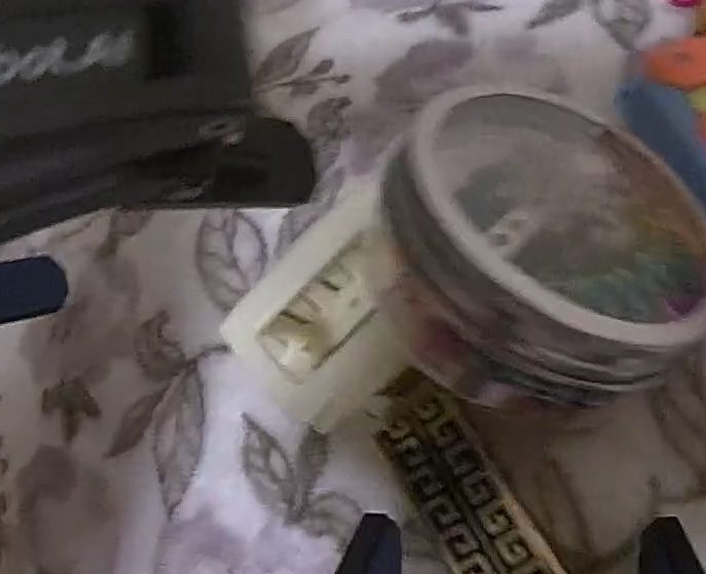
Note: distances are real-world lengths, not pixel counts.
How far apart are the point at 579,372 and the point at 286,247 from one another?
117 millimetres

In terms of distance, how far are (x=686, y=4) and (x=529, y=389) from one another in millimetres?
135

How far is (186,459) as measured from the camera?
177 millimetres

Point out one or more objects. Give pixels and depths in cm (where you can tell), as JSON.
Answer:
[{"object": "gold-and-black patterned bar", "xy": [503, 565], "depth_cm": 12.2}, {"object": "cream clip", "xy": [318, 318], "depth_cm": 14.6}, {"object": "round clear-lidded tin", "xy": [554, 246]}]

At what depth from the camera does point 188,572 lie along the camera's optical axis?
16.0cm

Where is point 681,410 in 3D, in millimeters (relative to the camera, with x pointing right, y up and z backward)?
(71, -26, -122)

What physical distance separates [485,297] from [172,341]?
0.133 meters

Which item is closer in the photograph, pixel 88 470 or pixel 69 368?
pixel 88 470

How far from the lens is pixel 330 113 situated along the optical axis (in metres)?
0.217

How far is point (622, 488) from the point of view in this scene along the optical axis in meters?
0.121

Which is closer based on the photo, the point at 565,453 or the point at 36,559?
the point at 565,453

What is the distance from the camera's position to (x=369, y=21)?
235 mm

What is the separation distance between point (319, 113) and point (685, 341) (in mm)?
159

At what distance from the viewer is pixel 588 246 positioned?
0.106 metres

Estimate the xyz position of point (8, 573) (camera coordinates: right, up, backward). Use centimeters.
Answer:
(-13.6, -9.8, -19.5)

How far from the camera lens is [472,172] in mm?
109

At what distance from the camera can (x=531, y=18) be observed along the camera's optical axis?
7.87 inches

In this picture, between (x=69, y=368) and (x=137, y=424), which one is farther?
(x=69, y=368)
